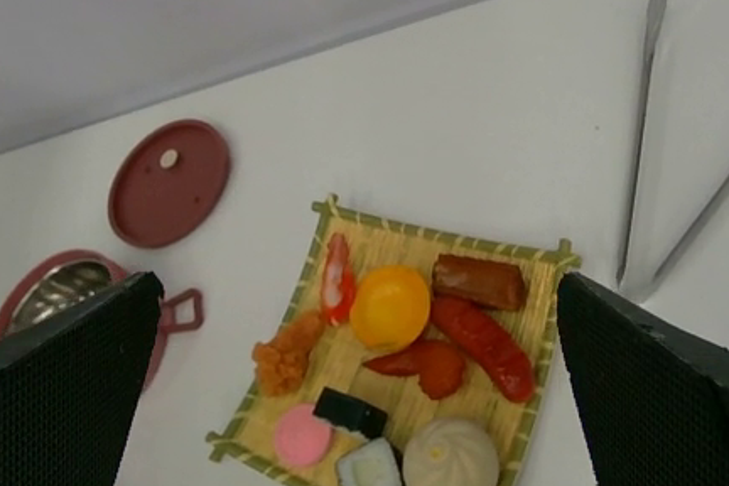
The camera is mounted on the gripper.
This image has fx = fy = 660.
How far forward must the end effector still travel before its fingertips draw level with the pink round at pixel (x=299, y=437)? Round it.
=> It's 9 cm.
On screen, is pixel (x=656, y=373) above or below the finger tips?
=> Pixel (x=656, y=373) appears below the finger tips in the 2D image.
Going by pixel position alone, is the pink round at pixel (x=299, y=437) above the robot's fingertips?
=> No.
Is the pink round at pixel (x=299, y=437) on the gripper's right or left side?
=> Left!
